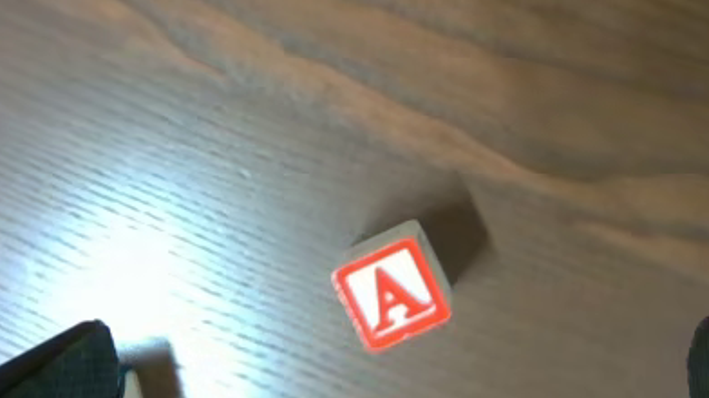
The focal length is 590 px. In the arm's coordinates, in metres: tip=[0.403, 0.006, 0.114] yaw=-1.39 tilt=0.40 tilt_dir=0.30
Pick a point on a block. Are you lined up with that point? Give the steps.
Block: at (393, 288)
Going straight down, the gripper lands at: (410, 250)
Error right in the picture ≈ -0.005 m
Error up in the picture ≈ -0.013 m
Picture right, in the arm's axes = (cos(yaw), sin(yaw)) = (cos(-1.39), sin(-1.39)) = (0.180, -0.984)
Picture up, in the arm's axes = (-sin(yaw), cos(yaw)) = (0.984, 0.180)
Move = error right × picture right + error up × picture up = -0.005 × (0.180, -0.984) + (-0.013) × (0.984, 0.180) = (-0.014, 0.003) m
Target = tip + move = (0.403, 0.006) + (-0.014, 0.003) = (0.389, 0.009) m
Distance to move = √((-0.014)² + 0.003²) = 0.014 m
Lined up (within 0.02 m)? 0.014 < 0.02, so yes
